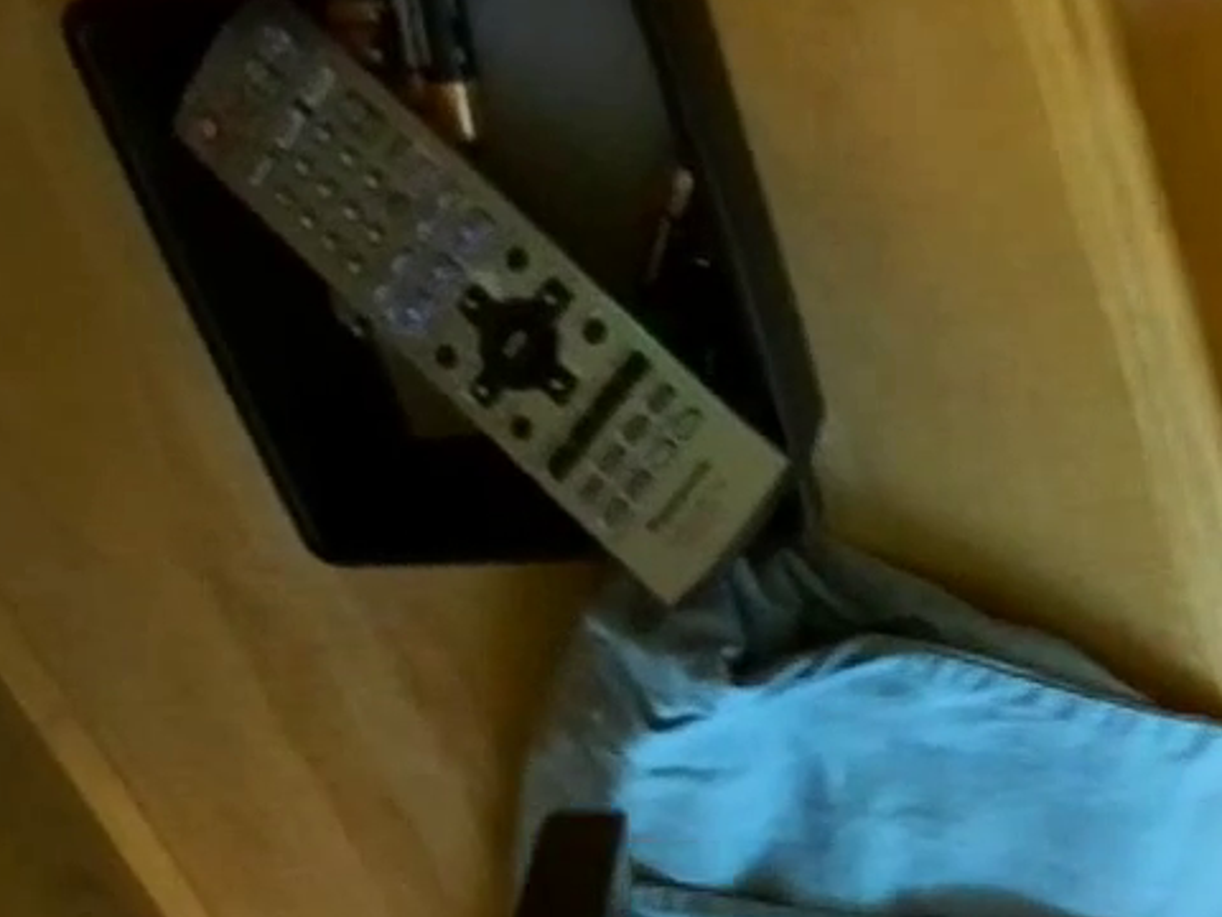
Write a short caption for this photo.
A remote control rests across a dark tray beside some blue fabric.
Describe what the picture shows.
A grey remote control lies diagonally in a black tray with a few small items, on a wooden surface next to a piece of light blue fabric.
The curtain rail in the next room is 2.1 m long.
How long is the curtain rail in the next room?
The curtain rail in the next room is 2.1 m long.
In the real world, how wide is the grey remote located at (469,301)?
roughly 49 mm
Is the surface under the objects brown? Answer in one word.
Yes
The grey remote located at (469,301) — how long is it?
roughly 190 mm
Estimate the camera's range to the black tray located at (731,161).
roughly 465 mm
